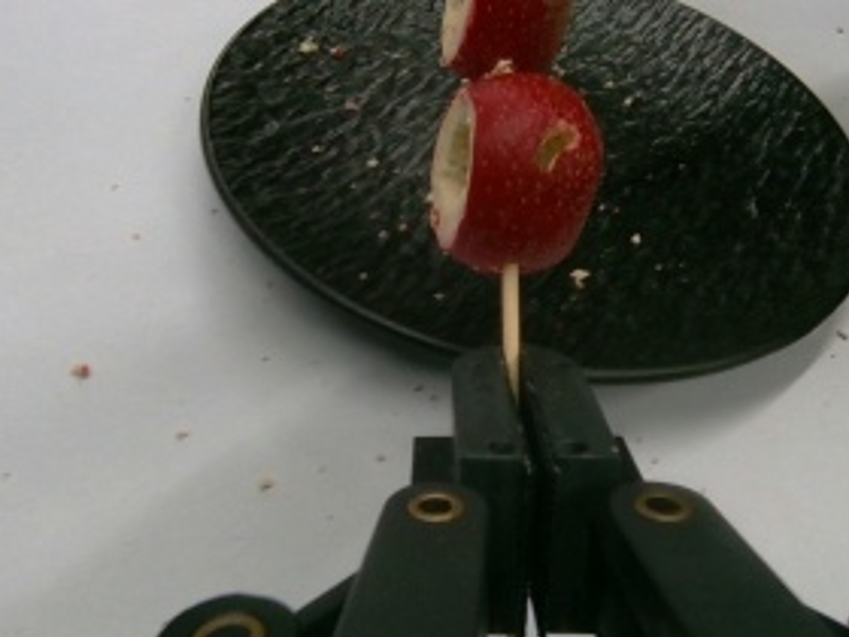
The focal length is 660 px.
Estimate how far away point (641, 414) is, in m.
0.17
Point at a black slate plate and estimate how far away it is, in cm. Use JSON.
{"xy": [723, 250], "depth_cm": 19.4}
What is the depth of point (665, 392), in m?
0.18
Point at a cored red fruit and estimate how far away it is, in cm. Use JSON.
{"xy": [516, 174], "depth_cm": 9.1}
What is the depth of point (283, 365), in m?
0.17
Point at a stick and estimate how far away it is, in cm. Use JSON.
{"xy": [510, 316], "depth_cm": 10.3}
